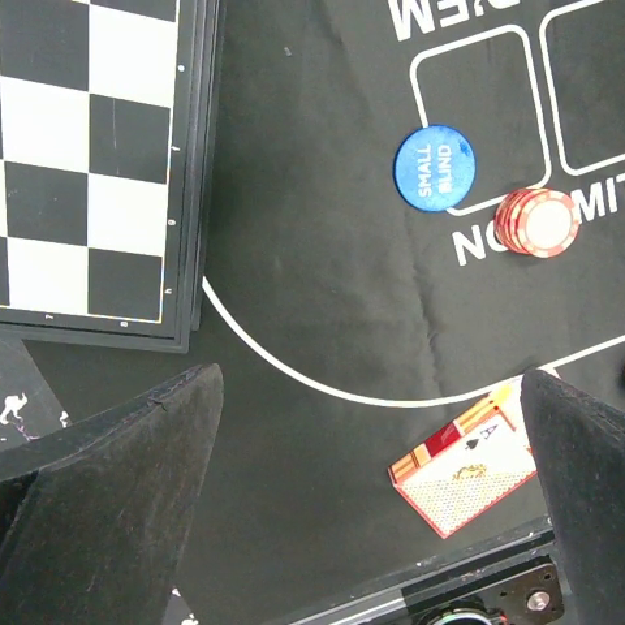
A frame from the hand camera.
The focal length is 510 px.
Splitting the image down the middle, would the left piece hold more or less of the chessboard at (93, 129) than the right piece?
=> More.
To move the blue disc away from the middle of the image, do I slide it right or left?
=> Right.
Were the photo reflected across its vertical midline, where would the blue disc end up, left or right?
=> Left.
